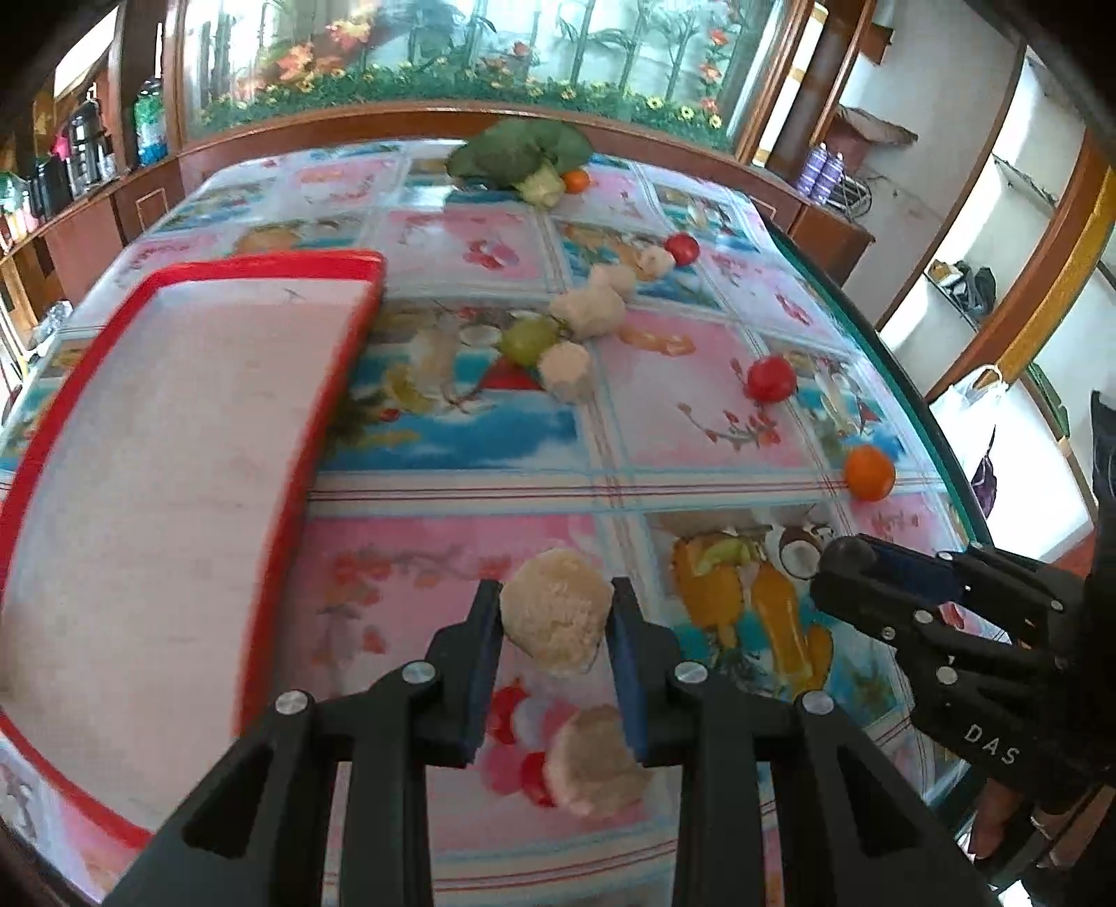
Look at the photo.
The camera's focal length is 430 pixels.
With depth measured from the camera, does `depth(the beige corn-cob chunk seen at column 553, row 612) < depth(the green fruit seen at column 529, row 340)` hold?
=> yes
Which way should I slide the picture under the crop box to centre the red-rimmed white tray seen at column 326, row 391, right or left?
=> right
